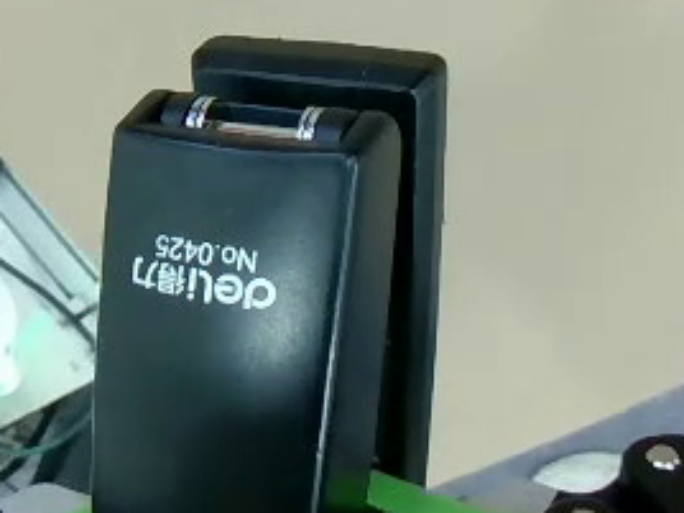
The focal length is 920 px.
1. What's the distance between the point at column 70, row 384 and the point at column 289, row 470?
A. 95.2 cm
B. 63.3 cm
B
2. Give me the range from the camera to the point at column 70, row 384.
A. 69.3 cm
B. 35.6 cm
A
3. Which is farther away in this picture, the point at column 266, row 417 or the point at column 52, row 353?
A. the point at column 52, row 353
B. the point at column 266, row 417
A
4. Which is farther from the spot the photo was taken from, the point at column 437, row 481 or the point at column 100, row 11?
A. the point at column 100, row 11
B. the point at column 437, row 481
B
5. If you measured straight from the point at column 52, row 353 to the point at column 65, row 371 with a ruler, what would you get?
1.8 cm.
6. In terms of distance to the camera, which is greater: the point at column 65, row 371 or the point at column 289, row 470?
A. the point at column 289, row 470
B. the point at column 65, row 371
B
